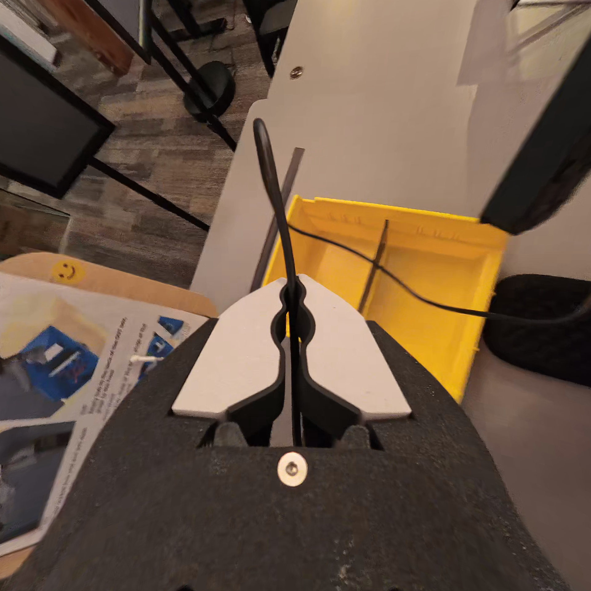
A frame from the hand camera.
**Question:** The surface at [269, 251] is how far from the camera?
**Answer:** 511 millimetres

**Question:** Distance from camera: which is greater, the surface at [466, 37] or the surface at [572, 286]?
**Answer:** the surface at [466, 37]

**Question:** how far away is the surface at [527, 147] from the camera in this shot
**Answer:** 119 millimetres

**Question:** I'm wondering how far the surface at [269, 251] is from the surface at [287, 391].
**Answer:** 274 millimetres

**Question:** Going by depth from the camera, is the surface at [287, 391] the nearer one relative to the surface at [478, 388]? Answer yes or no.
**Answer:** no

